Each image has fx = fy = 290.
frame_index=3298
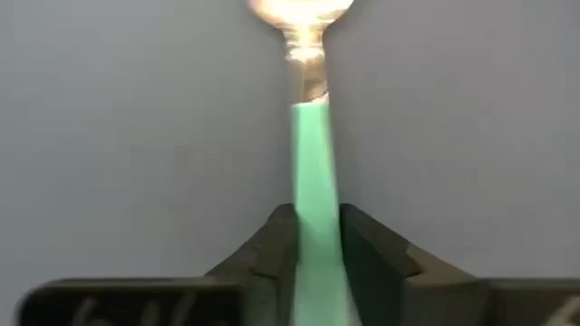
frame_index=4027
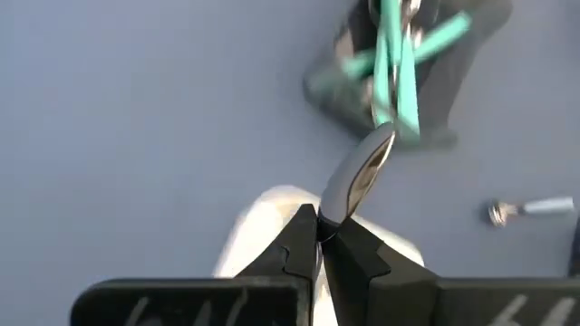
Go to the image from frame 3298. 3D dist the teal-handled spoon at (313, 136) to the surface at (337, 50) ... 3.0 cm
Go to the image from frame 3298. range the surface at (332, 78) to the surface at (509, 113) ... 5.8 cm
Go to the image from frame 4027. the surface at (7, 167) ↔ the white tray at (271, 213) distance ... 19.2 cm
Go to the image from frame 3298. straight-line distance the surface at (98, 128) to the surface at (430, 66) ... 11.4 cm
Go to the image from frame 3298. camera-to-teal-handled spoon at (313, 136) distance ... 9.0 cm
